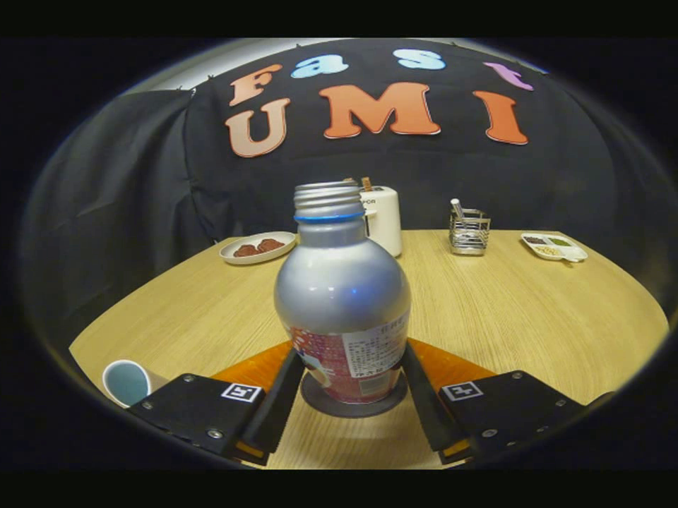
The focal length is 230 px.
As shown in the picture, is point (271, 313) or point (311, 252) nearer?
point (311, 252)

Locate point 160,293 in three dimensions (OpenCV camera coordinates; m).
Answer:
(-0.466, 0.113, 0.444)

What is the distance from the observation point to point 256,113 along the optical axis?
2.335 feet

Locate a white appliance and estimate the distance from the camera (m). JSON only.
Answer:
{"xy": [383, 219], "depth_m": 0.506}

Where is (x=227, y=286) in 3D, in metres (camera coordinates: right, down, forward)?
(-0.254, 0.083, 0.470)

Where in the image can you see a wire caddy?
[469,231]

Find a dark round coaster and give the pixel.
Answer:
[351,406]

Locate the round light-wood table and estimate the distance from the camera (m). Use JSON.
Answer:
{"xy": [524, 317], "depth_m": 0.239}

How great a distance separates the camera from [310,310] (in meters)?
0.09

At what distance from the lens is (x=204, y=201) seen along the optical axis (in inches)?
34.73

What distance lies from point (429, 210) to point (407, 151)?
25.0 centimetres

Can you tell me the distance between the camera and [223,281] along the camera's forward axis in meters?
0.49

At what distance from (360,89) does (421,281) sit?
0.76 m

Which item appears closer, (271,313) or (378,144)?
(271,313)

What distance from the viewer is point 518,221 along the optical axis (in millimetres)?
651

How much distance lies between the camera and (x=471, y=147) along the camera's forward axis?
0.60 m

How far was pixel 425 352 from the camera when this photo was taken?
0.392 ft

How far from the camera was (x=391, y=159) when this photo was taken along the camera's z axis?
0.69 m

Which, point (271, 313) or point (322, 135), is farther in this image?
point (322, 135)

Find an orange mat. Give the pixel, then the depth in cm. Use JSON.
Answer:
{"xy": [454, 367], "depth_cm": 9.4}

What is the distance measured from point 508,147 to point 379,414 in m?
0.92

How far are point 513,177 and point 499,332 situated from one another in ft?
2.30

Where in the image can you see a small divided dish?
(554, 247)
